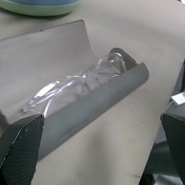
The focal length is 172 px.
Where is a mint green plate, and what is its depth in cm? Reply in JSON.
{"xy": [36, 9], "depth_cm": 26.4}
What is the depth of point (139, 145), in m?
0.158
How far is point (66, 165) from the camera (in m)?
0.134
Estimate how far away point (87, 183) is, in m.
0.128
